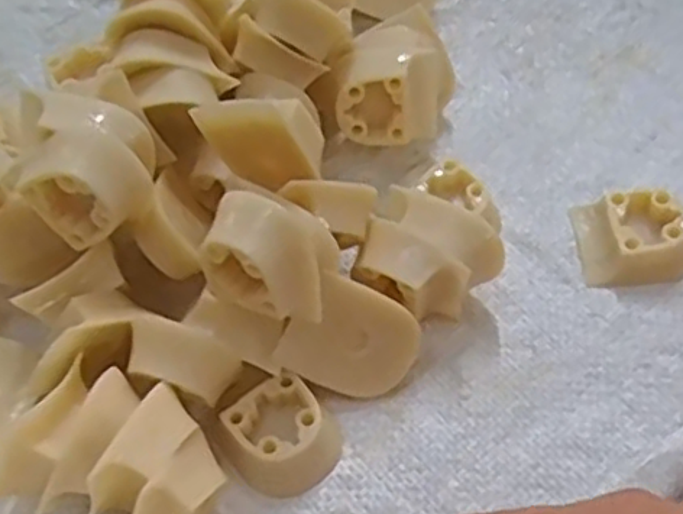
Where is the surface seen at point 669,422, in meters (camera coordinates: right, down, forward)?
(0.117, 0.059, 0.294)

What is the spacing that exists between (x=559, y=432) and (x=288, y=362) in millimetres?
100

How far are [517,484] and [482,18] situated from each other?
0.740 ft

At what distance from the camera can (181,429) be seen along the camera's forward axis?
26.0cm

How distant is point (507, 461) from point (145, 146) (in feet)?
0.548

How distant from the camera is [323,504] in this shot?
28.1 centimetres

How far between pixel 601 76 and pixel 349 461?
0.704 feet

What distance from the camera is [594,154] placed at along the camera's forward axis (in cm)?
35.9

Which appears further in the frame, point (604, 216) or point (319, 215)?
point (604, 216)

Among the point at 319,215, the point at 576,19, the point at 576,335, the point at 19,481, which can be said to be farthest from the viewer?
the point at 576,19

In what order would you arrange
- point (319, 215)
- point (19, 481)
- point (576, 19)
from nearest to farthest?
point (19, 481) → point (319, 215) → point (576, 19)

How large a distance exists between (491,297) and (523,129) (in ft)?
0.284

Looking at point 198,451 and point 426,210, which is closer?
point 198,451

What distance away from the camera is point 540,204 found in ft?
1.140

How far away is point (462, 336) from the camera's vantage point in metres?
0.314

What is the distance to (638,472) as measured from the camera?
0.283m

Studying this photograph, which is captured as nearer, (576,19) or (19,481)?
(19,481)

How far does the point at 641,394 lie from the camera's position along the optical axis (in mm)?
300

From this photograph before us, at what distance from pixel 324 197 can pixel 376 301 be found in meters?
0.041

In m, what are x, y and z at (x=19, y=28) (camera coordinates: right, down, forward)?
(-0.155, -0.110, 0.400)

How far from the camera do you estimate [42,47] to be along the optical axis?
397mm

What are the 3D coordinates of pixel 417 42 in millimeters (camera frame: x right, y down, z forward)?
(31, -87, 338)

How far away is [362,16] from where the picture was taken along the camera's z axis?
1.302ft
